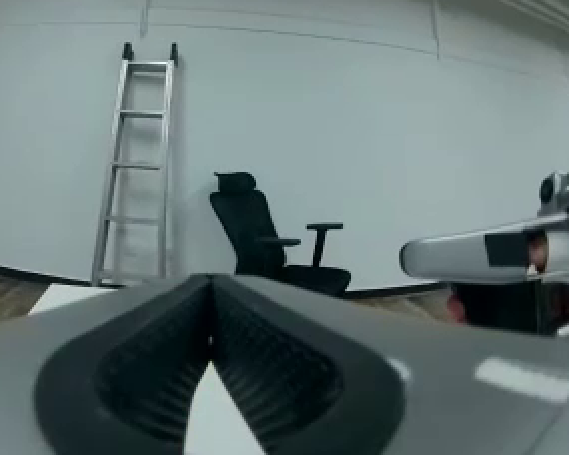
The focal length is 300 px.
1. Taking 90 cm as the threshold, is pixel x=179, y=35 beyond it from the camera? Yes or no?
Yes.
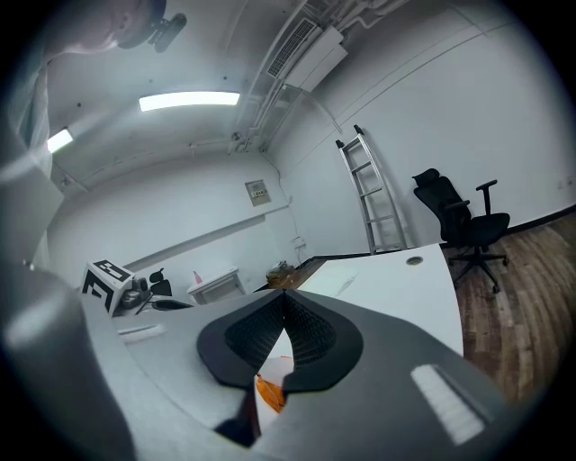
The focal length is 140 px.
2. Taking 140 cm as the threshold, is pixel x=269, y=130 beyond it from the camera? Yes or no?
Yes.
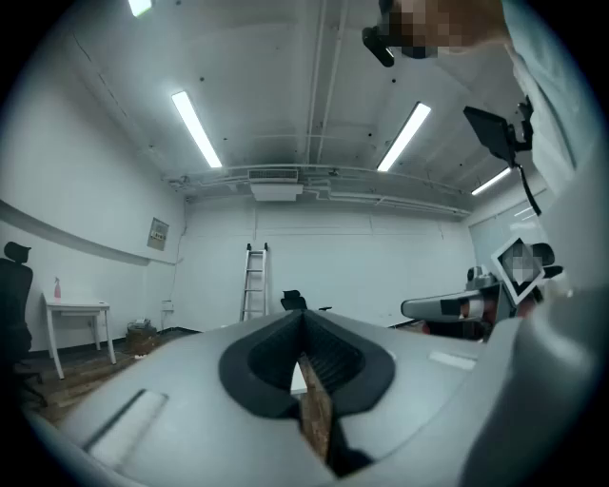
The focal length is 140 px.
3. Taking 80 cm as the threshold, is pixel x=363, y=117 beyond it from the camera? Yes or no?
Yes.
